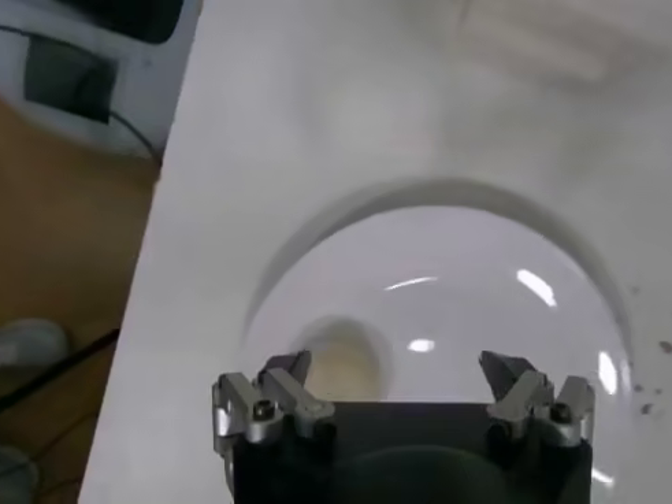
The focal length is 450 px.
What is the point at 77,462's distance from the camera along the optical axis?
4.114ft

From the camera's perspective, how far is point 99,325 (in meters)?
1.177

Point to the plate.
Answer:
[482, 308]

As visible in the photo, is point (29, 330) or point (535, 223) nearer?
point (535, 223)

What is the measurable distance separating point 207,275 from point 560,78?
1.072 ft

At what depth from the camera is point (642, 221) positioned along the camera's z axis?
0.348 meters

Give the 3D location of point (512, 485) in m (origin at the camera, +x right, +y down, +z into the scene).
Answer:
(0.050, 0.066, 0.121)

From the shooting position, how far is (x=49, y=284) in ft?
3.810

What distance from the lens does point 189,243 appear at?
0.372 meters

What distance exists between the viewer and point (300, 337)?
356 millimetres

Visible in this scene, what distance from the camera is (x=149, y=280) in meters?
0.375

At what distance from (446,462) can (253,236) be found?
0.269 m

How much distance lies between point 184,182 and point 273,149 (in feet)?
0.249

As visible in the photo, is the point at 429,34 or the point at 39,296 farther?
the point at 39,296

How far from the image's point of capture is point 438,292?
13.96 inches

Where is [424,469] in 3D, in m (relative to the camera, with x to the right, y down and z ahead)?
(0.026, 0.063, 0.127)

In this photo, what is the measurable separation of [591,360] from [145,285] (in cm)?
36.6

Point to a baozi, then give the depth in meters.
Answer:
[341,360], 0.356 meters

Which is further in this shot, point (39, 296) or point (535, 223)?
point (39, 296)
